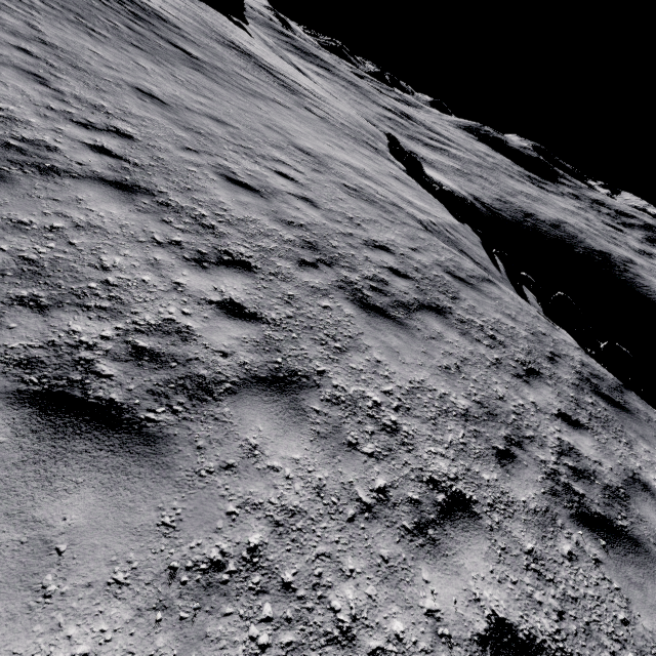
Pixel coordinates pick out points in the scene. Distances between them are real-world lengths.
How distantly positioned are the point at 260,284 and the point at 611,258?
101 meters

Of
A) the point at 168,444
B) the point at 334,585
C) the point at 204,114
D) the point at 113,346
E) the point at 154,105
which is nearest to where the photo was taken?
the point at 334,585

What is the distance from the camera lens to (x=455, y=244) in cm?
1208

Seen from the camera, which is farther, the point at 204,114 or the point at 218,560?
the point at 204,114

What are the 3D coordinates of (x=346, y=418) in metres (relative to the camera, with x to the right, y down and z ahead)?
(0.21, 1.00, 3.62)

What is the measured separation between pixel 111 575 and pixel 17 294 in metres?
2.61

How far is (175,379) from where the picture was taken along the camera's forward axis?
122 inches

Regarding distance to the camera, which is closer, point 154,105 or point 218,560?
point 218,560

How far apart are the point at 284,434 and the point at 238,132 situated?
31.2 feet

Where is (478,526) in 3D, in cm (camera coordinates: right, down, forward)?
(153, 202, 334)

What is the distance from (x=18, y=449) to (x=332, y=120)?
21073 mm

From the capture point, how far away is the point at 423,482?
345 cm

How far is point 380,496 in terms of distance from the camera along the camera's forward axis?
3.12 m

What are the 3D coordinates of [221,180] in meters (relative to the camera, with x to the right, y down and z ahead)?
(-2.17, -3.01, 6.72)

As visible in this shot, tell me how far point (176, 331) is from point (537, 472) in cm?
483

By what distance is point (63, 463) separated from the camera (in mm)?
2281

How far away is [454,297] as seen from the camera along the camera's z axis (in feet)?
24.5

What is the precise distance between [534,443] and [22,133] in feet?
29.1

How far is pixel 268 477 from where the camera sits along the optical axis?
2.81 metres

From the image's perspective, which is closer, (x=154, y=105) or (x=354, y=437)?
(x=354, y=437)

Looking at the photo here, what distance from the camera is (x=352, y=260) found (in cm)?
658

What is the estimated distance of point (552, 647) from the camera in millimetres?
2785

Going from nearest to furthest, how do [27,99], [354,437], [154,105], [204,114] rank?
[354,437]
[27,99]
[154,105]
[204,114]
